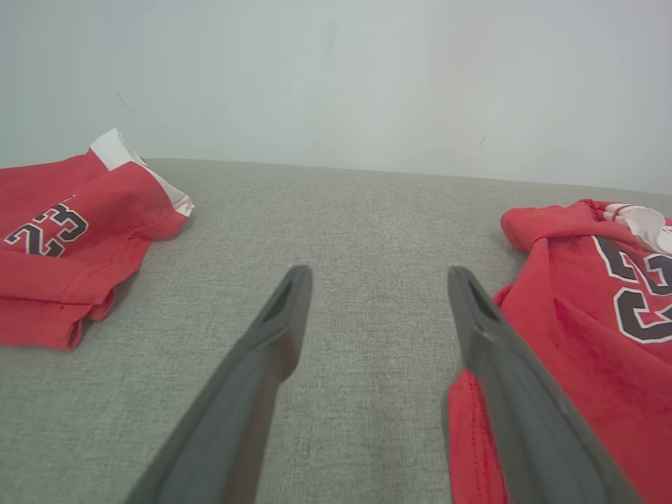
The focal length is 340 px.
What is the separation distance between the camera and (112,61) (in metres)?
0.52

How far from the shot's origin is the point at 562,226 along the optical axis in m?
0.24

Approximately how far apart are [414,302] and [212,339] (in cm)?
12.4

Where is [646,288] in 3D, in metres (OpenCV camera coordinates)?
(0.223, 0.026, 0.214)

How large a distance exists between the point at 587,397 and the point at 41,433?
0.878 feet

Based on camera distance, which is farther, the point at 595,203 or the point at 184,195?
the point at 595,203

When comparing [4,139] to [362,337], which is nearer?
[362,337]

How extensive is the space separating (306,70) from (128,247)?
0.40m

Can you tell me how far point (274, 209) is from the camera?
0.31 metres

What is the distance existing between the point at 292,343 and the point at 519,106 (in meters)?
0.61

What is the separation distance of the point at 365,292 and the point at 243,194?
175 mm

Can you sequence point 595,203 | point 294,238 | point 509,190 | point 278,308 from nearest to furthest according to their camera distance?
point 278,308 < point 294,238 < point 595,203 < point 509,190

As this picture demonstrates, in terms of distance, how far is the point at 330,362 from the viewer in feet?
0.59

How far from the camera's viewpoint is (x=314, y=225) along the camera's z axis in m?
0.29

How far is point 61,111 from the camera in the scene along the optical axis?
0.56 m

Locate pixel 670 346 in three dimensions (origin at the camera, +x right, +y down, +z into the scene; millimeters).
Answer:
(205, 57, 177)

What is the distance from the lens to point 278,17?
0.48 metres

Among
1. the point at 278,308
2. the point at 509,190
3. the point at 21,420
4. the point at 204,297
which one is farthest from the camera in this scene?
the point at 509,190

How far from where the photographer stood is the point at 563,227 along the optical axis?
0.23 metres

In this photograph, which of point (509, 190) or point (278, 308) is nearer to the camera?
point (278, 308)

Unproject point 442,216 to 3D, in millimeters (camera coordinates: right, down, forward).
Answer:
(99, -33, 308)

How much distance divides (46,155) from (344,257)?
62.8 centimetres

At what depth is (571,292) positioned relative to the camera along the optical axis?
205 millimetres
